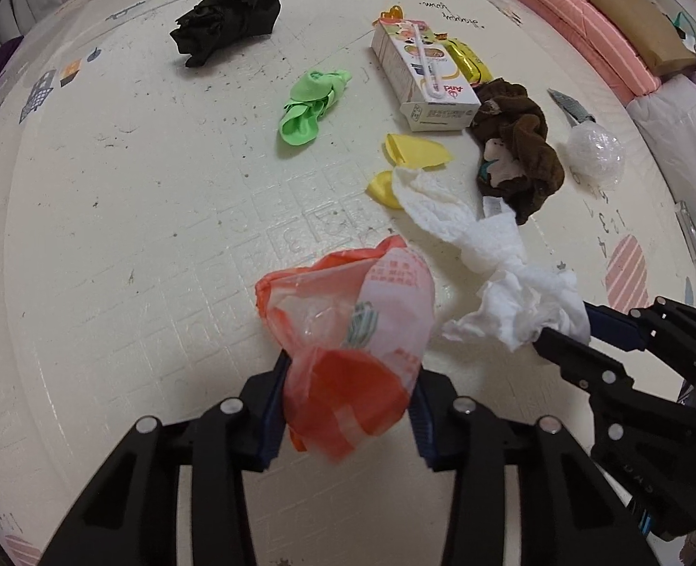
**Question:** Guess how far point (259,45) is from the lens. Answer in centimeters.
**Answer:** ~20.1 cm.

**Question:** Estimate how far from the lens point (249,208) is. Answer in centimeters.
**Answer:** ~16.6 cm.

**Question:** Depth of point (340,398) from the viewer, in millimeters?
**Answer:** ~78 mm.

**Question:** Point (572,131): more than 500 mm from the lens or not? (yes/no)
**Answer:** No.

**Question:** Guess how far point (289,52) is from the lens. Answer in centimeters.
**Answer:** ~20.4 cm.

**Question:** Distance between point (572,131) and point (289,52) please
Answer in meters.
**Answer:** ~0.303 m.

